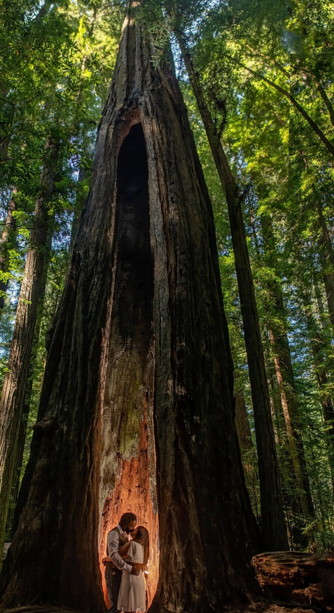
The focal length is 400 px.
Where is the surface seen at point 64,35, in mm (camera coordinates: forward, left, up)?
(7742, 2039, 5395)

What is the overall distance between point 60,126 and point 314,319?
26.0ft

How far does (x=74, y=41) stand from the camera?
911cm

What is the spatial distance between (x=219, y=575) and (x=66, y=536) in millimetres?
1149

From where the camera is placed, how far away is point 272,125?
9.52 metres

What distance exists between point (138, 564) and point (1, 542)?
348 centimetres

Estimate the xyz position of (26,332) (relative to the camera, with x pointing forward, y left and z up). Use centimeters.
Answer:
(789, 282, -52)

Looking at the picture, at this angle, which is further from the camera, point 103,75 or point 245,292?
point 103,75

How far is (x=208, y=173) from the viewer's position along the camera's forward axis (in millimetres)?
12284

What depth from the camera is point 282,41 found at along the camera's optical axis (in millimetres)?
7358

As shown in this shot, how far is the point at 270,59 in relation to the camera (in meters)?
8.02

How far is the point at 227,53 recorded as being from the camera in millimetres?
7189

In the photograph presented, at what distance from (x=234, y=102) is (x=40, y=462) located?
7158 millimetres

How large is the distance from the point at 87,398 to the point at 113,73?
509 cm

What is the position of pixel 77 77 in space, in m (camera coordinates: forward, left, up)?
(7.25, 1.67, 4.26)

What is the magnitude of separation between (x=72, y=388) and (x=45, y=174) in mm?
5086

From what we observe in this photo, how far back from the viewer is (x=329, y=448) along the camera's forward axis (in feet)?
33.3

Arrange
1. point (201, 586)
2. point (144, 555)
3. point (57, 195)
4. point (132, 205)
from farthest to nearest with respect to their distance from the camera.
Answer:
point (57, 195) → point (132, 205) → point (144, 555) → point (201, 586)

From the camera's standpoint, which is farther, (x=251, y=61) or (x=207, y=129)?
(x=251, y=61)

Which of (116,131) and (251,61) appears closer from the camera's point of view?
(116,131)

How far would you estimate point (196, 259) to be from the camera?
425cm

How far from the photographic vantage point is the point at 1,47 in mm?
6582

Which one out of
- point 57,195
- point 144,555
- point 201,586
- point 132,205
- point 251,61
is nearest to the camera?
point 201,586
